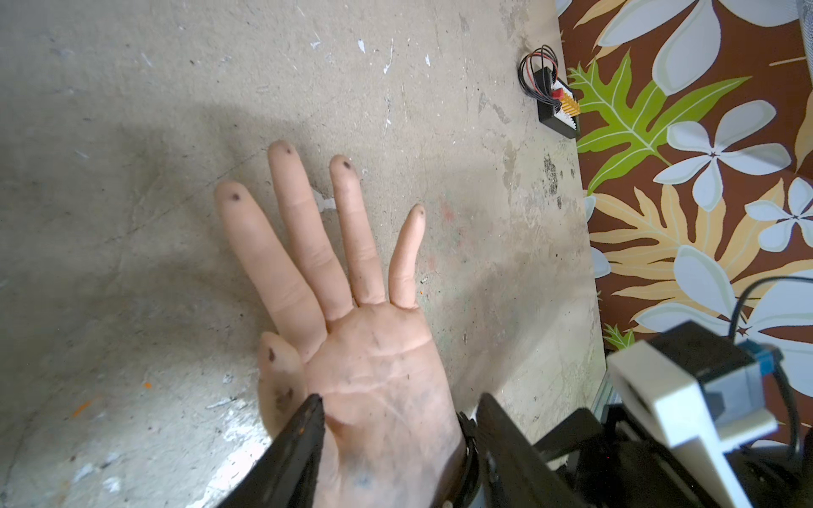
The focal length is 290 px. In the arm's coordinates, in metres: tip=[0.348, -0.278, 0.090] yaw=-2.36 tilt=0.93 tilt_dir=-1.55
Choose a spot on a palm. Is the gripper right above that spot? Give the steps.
Palm: at (373, 374)
Spot straight below the gripper: (349, 387)
Gap right in the image ≈ 0.012 m
Gap up in the image ≈ 0.004 m
Image right, in the arm's axes = (cos(yaw), sin(yaw)) = (cos(-2.36), sin(-2.36)) = (-0.710, -0.704)
Image up, in the arm's axes = (-sin(yaw), cos(yaw)) = (0.704, -0.710)
Move = gap right · image right + gap up · image up = 0.012 · (-0.710, -0.704) + 0.004 · (0.704, -0.710) = (-0.006, -0.011) m
Goal = tip + move = (0.348, -0.278) + (-0.006, -0.011) = (0.342, -0.289) m
Distance to move = √((-0.006)² + (-0.011)²) = 0.013 m
Lined up (within 0.02 m)? 0.013 < 0.02, so yes
